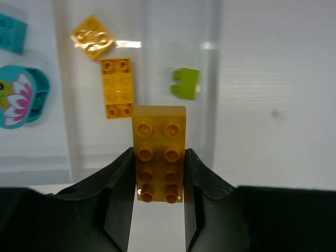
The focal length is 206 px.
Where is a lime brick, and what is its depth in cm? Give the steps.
Position in the image: (185, 83)
Endpoints: (182, 98), (187, 68)
Span in the image = √((187 − 182)² + (98 − 68)²) = 30 px
Actual span ≈ 3.1 cm
Depth = focal length × actual span / span in the image = 206 × 3.1 / 30 = 21.3 cm
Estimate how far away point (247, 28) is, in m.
0.241
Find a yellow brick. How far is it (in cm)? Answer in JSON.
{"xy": [117, 87], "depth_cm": 21.7}
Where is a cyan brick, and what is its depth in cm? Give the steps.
Position in the image: (12, 33)
Endpoints: (8, 50), (14, 17)
Span in the image = √((14 − 8)² + (50 − 17)²) = 34 px
Actual span ≈ 3.1 cm
Depth = focal length × actual span / span in the image = 206 × 3.1 / 34 = 18.8 cm
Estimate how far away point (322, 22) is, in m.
0.250
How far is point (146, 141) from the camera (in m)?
0.120
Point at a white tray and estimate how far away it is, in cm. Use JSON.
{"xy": [158, 58], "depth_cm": 23.4}
